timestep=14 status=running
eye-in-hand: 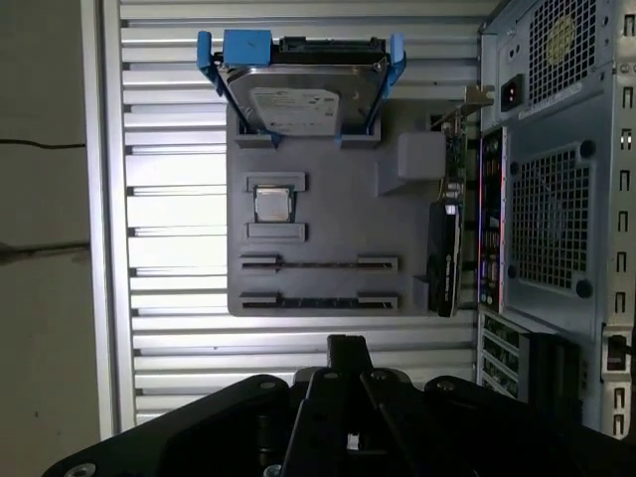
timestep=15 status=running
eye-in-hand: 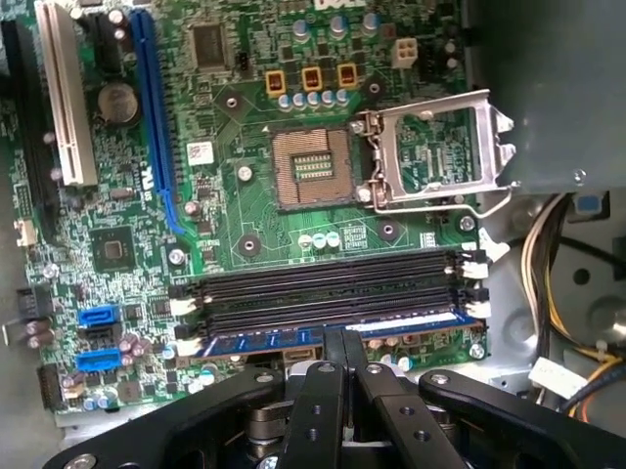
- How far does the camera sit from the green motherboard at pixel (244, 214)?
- 204 millimetres.
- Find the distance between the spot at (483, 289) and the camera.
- 195 millimetres.
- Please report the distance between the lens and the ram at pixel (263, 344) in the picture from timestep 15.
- 190 millimetres.
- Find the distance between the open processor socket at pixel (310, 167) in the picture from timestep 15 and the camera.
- 203 millimetres.
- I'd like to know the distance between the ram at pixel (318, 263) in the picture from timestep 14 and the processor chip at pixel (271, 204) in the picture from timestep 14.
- 71 millimetres.
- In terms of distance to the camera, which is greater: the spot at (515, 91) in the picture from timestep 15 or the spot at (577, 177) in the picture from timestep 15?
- The spot at (515, 91) in the picture from timestep 15.
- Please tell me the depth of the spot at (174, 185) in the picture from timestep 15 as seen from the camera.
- 199 millimetres.
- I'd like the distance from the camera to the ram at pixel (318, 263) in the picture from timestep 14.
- 372 millimetres.
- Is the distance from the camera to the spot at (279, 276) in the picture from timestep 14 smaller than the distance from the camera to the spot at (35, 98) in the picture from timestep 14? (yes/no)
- Yes.
